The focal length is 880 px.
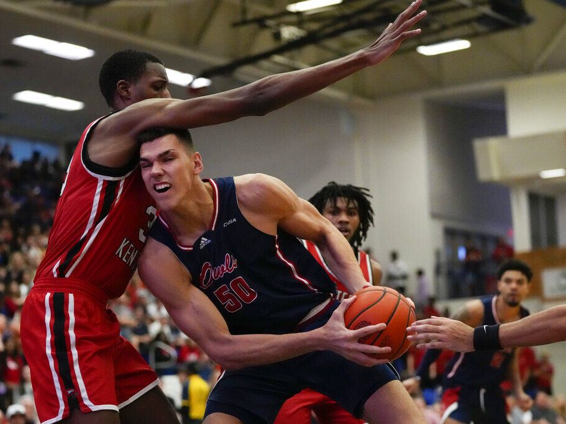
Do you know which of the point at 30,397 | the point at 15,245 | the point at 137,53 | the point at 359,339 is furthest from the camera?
the point at 15,245

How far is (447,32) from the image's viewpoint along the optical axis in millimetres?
23127

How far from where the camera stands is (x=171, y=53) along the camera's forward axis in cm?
2086

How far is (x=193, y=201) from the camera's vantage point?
4.55 m

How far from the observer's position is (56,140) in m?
28.1

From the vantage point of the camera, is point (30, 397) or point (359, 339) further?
point (30, 397)

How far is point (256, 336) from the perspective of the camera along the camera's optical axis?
4354mm

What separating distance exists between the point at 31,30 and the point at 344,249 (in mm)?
15707

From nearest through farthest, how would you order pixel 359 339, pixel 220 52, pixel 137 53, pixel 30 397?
pixel 359 339 → pixel 137 53 → pixel 30 397 → pixel 220 52

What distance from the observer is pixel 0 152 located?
80.2 ft

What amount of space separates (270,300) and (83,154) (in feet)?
4.03

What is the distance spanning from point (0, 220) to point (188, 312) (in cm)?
1627

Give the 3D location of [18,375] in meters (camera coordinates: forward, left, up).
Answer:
(12.30, 3.73, -2.30)

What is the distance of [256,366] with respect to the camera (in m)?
4.65

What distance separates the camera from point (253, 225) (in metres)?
4.58

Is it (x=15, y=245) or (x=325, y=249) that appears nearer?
(x=325, y=249)

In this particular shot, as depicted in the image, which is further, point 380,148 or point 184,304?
point 380,148

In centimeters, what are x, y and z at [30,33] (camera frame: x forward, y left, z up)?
(1900, 549, 389)

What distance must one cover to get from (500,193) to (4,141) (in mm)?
15672

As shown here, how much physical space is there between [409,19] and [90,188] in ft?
5.93

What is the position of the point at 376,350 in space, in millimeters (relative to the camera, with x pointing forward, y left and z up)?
(3987, -426, -630)

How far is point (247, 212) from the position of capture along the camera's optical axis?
15.1ft

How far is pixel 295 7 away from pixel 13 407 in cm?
1204
